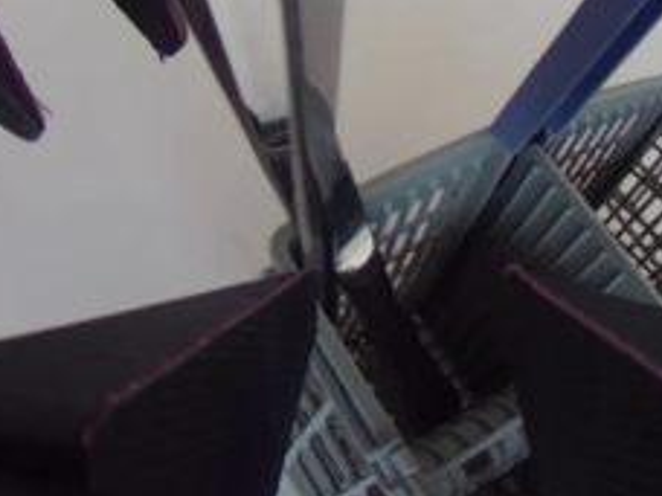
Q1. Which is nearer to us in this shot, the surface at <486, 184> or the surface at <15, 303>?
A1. The surface at <486, 184>

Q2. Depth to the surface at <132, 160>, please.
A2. 27.8 centimetres

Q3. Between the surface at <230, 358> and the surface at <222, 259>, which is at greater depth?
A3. The surface at <222, 259>

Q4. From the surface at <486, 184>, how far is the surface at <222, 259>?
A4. 12.9 centimetres

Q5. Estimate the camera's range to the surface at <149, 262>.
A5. 25.7 centimetres

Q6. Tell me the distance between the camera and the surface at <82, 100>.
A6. 28.8 centimetres

